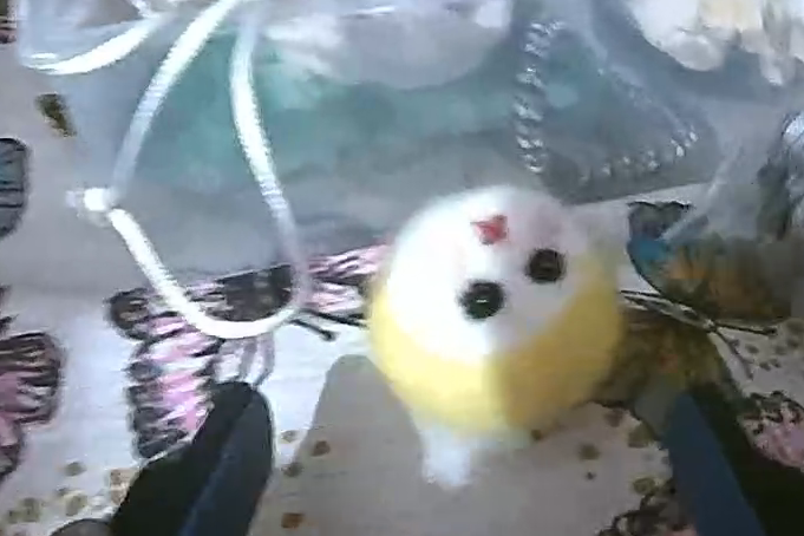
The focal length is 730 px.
**Question:** Determine whether the round yellow-and-white plush toy is narrower than 2.1 cm. Answer yes or no.
**Answer:** No

**Question:** Camera-to-round yellow-and-white plush toy range (cm)? Leave out the unit.
**Answer:** 12.7

